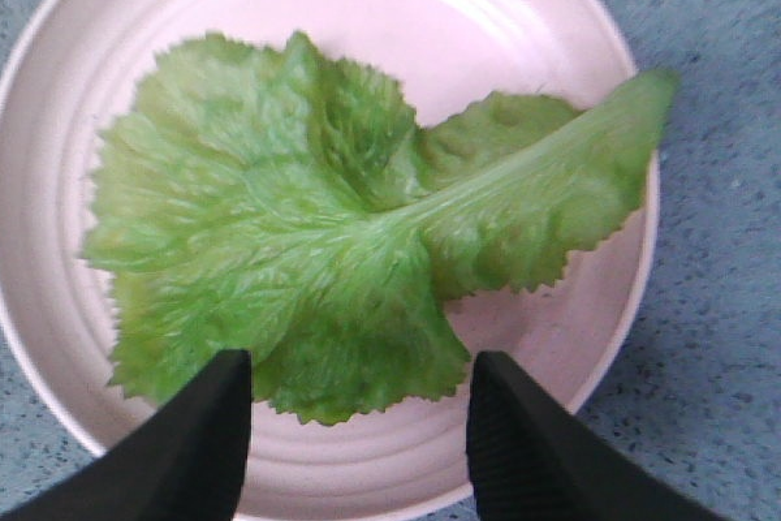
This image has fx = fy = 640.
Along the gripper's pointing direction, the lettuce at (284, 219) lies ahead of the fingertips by 76 mm.
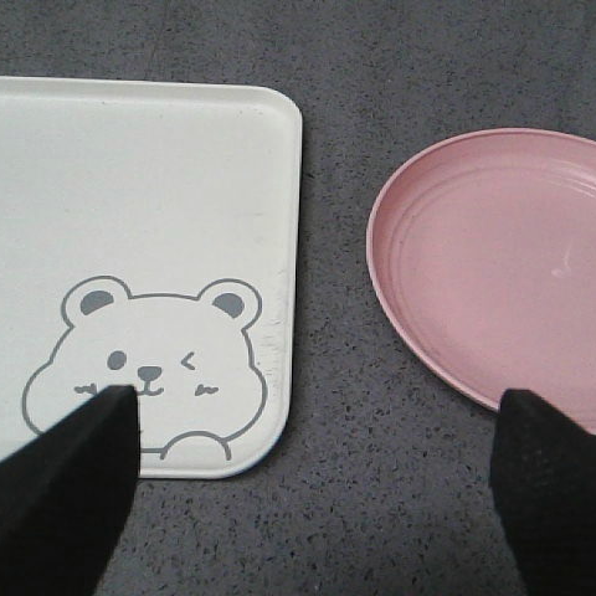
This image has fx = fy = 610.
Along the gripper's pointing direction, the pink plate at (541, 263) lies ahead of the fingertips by 228 mm.
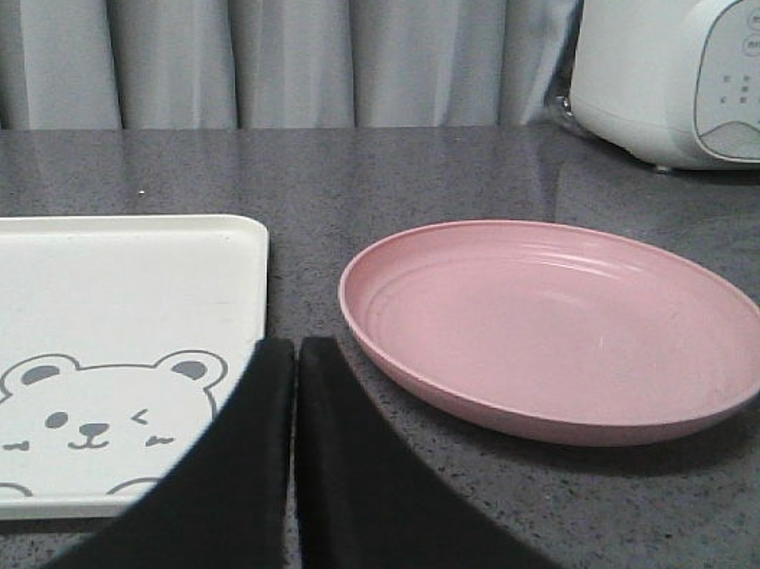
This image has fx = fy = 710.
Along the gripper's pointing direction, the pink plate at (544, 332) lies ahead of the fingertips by 216 mm.
